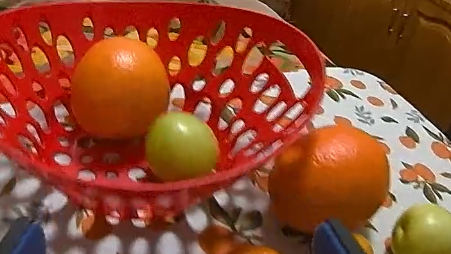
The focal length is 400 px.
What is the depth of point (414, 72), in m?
1.30
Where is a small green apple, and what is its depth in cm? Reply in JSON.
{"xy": [182, 146], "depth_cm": 23.5}
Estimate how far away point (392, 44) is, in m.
1.38
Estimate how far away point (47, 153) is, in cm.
29.1
